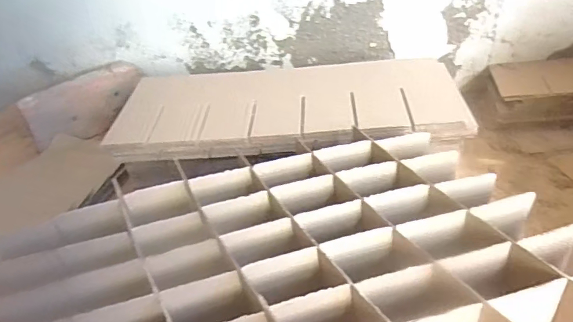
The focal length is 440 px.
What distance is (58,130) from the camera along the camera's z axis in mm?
944

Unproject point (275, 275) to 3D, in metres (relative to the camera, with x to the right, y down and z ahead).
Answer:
(-0.010, 0.112, 0.431)

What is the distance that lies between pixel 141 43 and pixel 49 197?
1.282 feet

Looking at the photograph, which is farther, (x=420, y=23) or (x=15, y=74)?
(x=15, y=74)

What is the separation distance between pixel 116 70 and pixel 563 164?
91.8 centimetres

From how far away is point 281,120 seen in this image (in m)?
0.663

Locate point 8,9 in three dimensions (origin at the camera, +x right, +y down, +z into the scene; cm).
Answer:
(-66.4, -36.2, 105.6)

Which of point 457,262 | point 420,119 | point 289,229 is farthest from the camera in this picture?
point 420,119

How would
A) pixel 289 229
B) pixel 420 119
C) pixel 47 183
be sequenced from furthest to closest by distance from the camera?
pixel 47 183
pixel 420 119
pixel 289 229

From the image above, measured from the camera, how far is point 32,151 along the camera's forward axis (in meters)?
0.977

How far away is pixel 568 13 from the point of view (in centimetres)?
82.2

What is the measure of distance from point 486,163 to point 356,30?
36.7cm

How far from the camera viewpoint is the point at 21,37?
1.070m

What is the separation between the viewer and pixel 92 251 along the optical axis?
471 mm

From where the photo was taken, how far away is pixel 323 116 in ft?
2.164

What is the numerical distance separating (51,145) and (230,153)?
1.696 ft

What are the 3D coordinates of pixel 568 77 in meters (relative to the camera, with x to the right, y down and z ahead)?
(0.532, -0.157, 0.833)

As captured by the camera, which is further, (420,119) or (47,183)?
(47,183)

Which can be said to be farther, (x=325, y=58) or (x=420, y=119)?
(x=325, y=58)

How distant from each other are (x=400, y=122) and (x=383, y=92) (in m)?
0.085

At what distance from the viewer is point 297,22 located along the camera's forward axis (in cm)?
92.6

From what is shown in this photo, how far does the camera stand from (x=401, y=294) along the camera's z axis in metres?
0.396

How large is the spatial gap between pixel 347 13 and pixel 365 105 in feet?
1.030
